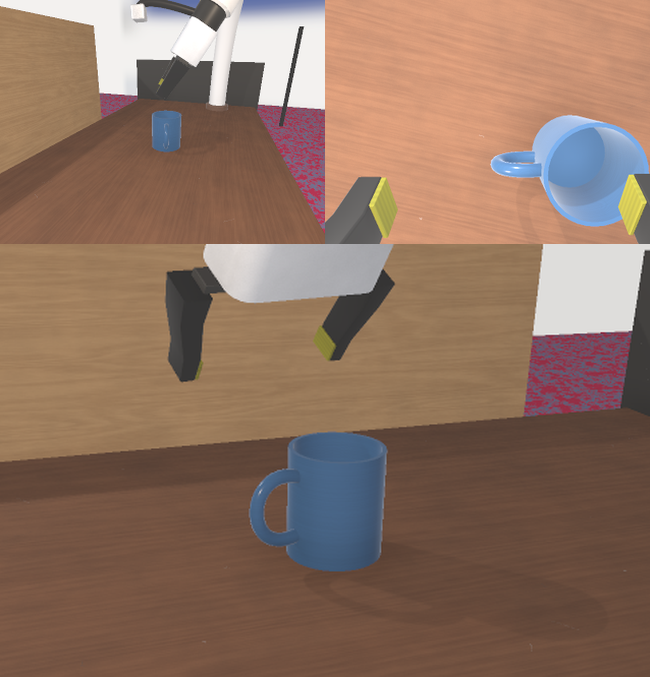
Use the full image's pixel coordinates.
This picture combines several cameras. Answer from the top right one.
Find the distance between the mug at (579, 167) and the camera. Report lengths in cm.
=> That's 26.8 cm.
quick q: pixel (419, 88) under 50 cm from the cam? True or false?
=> True.
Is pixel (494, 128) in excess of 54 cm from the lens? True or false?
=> False.
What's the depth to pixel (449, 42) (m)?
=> The camera is 0.269 m from pixel (449, 42).
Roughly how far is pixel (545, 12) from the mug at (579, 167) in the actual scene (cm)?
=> Around 14.5 cm, point to point.
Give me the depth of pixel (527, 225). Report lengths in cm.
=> Depth: 27.9 cm.
